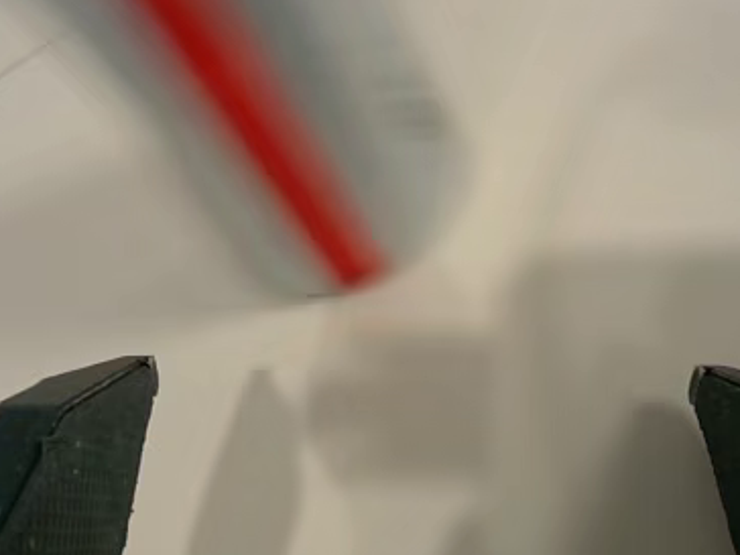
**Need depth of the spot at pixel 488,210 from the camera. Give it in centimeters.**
15

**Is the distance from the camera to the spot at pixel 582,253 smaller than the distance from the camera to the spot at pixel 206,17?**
No

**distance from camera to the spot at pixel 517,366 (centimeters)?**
13

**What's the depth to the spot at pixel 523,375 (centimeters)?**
13

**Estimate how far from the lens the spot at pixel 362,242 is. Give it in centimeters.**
14

